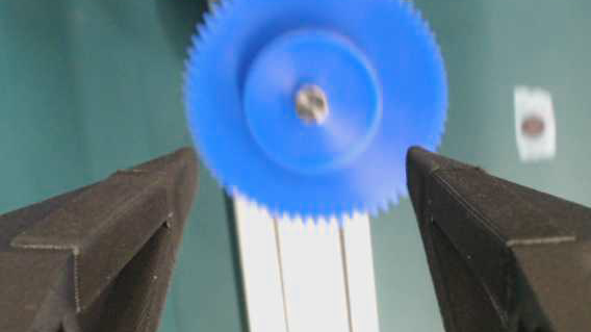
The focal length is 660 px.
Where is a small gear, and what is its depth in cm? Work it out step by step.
Location: (315, 91)
Opposite edges: (184, 85), (446, 95)
Span in the image = sqrt((446 - 184)^2 + (95 - 85)^2) = 262 px
Physical span: about 10.3 cm
Depth = focal length * physical span / span in the image = 660 * 10.3 / 262 = 25.9 cm
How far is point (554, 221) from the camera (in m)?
0.106
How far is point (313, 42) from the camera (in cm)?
24.6
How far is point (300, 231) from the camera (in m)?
0.336
